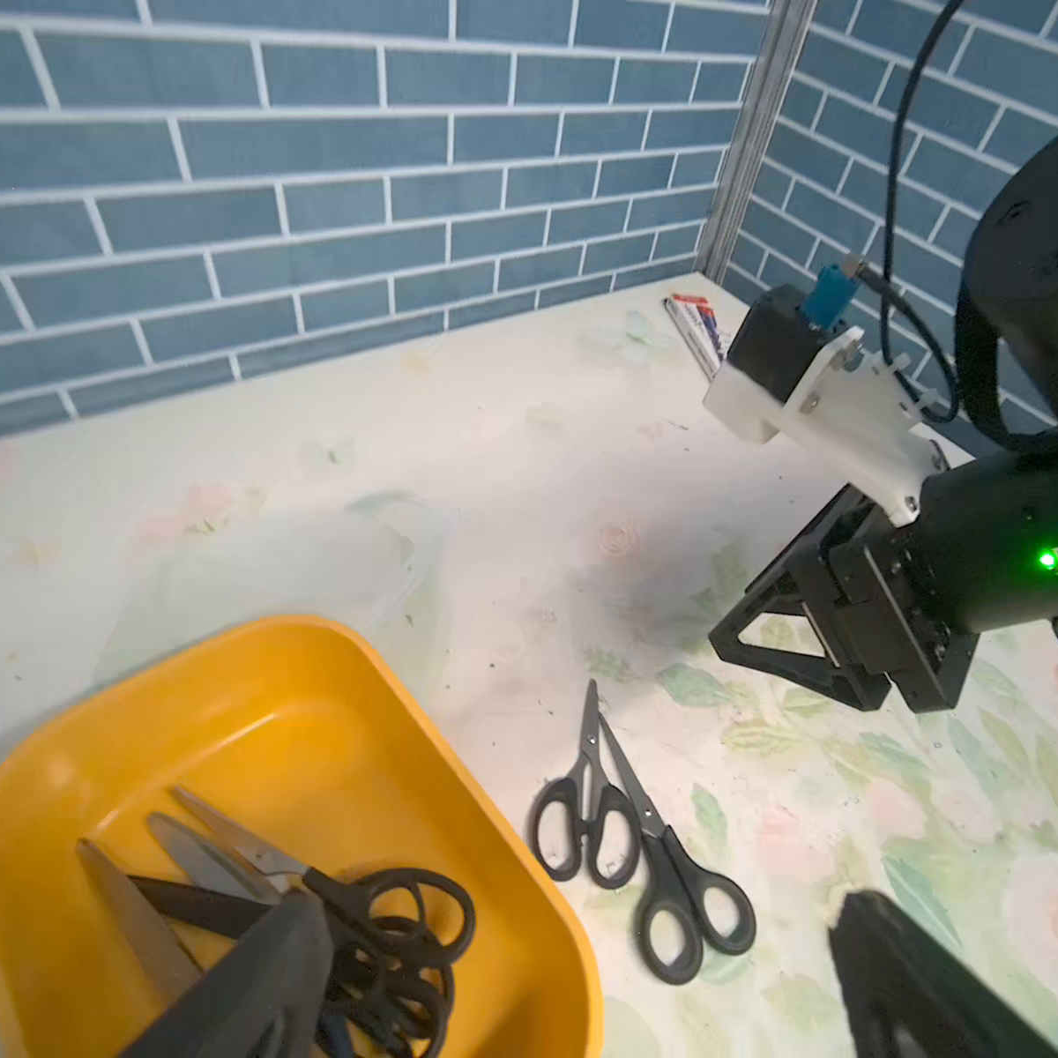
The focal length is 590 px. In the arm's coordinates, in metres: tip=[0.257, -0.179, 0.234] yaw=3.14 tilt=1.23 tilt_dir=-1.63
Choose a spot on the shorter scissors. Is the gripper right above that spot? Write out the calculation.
Shorter scissors: pixel (559, 791)
Spot straight below the gripper: below the picture
Offset right in the picture: about 0.027 m
Offset up in the picture: about 0.114 m
Picture right, in the arm's axes = (cos(yaw), sin(yaw)) = (cos(3.14), sin(3.14)) = (-1.000, 0.002)
Picture up, in the arm's axes = (-sin(yaw), cos(yaw)) = (-0.002, -1.000)
Move = offset right * picture right + offset up * picture up = 0.027 * (-1.000, 0.002) + 0.114 * (-0.002, -1.000) = (-0.027, -0.114) m
Target = tip + move = (0.257, -0.179) + (-0.027, -0.114) = (0.230, -0.293) m
Distance to move = sqrt((-0.027)^2 + (-0.114)^2) = 0.117 m
Lined up (within 0.02 m)? 0.117 >= 0.02, so no
